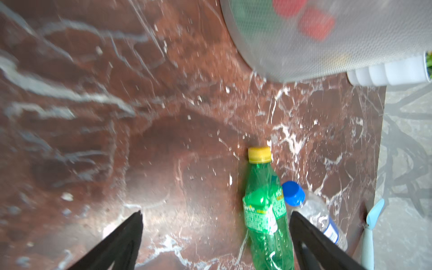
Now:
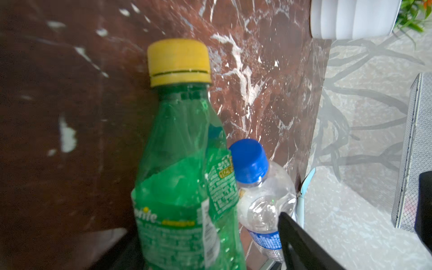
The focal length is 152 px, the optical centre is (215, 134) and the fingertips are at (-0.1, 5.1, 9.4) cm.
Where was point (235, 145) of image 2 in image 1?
[284, 183]
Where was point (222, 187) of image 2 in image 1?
[277, 204]
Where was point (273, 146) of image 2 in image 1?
[321, 178]
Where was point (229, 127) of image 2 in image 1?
[283, 169]
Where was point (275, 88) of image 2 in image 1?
[317, 137]
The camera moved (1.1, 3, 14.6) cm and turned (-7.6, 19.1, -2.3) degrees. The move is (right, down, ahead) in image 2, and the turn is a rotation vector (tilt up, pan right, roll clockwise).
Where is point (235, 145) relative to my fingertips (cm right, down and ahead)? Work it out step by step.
Match in image 1: (284, 183)
Lens distortion: small, but non-square pixels can throw off triangulation
Depth ≈ 12.0 cm
Right of the camera = (x - centre x) * depth / focal length = (235 - 215) * 12.0 / 152 = 1.6 cm
Down from the camera = (y - centre y) * depth / focal length = (145 - 134) * 12.0 / 152 = 0.9 cm
Offset = (right, down, depth) - fingertips = (1.6, 0.9, 12.0) - (-0.1, 5.1, 9.4) = (1.7, -4.2, 2.6) cm
Between the fingers? no
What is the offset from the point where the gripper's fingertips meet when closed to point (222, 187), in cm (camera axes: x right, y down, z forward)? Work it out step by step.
Match in image 1: (277, 204)
Lens distortion: small, but non-square pixels can throw off triangulation
Depth ≈ 8.5 cm
Right of the camera ≈ 0.4 cm
Down from the camera ≈ 2.8 cm
Offset = (right, down, depth) - fingertips = (0.4, 2.8, 8.5) - (-0.1, 5.1, 9.4) = (0.5, -2.3, -0.9) cm
Between the fingers? no
